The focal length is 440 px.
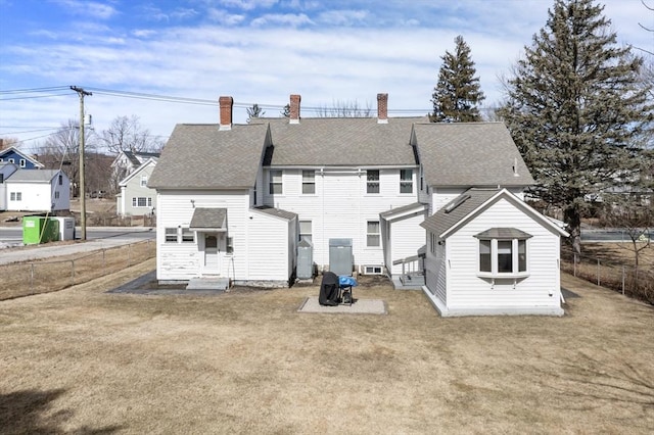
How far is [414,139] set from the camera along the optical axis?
23.5 meters

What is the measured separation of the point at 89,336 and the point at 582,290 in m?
19.3

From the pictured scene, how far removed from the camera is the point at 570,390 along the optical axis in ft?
30.2

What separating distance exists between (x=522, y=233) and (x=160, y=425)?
1262cm

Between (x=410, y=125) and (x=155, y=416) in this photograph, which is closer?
(x=155, y=416)

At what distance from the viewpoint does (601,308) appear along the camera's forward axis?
52.7 feet

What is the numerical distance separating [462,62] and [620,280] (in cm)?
3078

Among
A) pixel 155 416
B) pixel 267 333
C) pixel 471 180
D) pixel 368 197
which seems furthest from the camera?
pixel 368 197

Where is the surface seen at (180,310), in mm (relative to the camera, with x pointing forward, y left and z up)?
(15766, 5306, -3383)

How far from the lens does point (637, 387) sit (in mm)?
9281

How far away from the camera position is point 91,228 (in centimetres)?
4984

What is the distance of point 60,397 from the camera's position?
341 inches

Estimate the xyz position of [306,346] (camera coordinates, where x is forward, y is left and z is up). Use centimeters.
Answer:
(1196, 58, -355)

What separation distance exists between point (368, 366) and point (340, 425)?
2.94 m

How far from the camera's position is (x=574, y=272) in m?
23.2

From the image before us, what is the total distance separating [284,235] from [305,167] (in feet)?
16.4

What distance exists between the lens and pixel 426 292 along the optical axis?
1831 centimetres

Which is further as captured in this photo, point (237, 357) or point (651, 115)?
point (651, 115)

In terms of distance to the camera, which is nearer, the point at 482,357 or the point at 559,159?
the point at 482,357

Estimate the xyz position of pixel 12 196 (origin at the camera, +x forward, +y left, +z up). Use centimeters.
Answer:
(6022, 4343, 290)

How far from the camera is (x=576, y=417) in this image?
806 centimetres

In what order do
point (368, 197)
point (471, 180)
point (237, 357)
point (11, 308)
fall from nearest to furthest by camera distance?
point (237, 357) → point (11, 308) → point (471, 180) → point (368, 197)

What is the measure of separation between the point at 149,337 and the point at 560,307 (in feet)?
44.8
